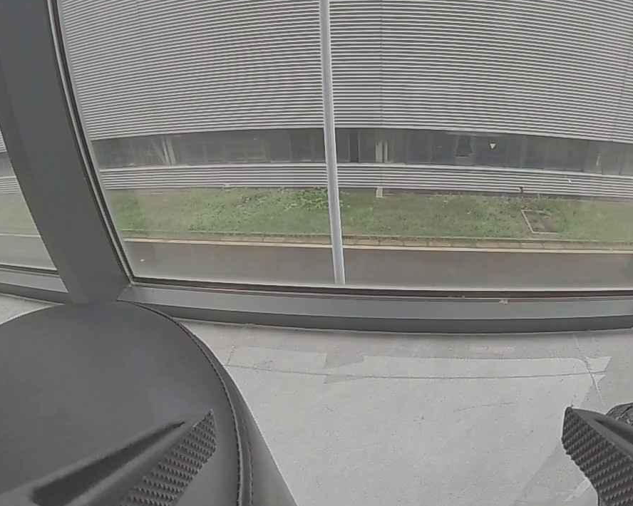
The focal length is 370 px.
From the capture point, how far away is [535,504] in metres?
0.454

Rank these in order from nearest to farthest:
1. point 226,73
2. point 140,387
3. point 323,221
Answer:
point 140,387 < point 226,73 < point 323,221

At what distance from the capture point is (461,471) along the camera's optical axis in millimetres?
525

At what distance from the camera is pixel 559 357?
2.184ft

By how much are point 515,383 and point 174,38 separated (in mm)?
908

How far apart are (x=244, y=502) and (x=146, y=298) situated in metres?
0.843

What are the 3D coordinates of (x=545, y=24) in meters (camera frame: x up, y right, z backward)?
(0.372, 0.357, -0.456)

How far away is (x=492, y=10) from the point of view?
0.466 m

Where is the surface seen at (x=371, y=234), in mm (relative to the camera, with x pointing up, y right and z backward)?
(38, 111, -748)

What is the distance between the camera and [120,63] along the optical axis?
626mm

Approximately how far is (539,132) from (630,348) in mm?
552

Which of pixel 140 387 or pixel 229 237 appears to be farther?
pixel 229 237

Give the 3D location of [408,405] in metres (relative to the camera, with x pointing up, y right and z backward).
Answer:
(-0.286, 0.164, -0.643)

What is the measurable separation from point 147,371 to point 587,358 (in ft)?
2.697

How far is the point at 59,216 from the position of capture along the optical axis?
2.320 feet

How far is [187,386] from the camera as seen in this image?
226mm

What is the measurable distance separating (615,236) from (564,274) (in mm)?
144

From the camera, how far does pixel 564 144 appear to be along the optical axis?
561 millimetres

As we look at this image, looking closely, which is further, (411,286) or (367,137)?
(411,286)

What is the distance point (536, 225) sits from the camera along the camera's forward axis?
2.186ft

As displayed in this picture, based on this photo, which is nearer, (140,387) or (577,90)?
(140,387)

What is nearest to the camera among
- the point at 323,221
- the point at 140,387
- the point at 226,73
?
the point at 140,387

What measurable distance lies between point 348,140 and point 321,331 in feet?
1.373
